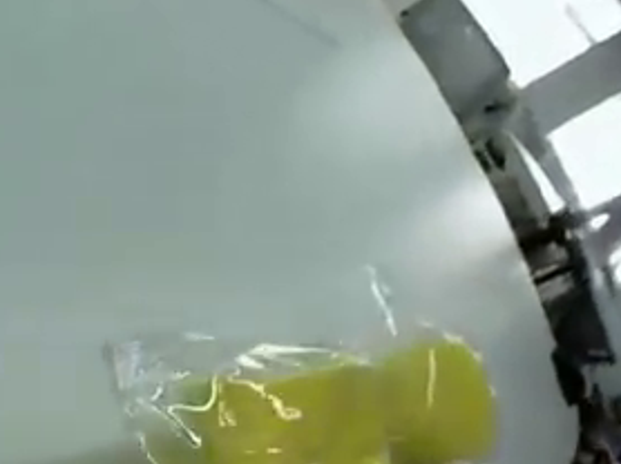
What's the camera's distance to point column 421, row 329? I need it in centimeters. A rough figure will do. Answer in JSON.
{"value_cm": 34}

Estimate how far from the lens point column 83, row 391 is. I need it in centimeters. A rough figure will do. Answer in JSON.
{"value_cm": 13}

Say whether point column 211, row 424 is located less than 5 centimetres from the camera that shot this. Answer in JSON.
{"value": false}

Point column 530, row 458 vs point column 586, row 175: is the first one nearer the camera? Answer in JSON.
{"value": true}

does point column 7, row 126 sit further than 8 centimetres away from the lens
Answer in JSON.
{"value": true}

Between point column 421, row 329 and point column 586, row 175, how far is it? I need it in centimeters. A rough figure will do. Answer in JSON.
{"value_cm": 435}

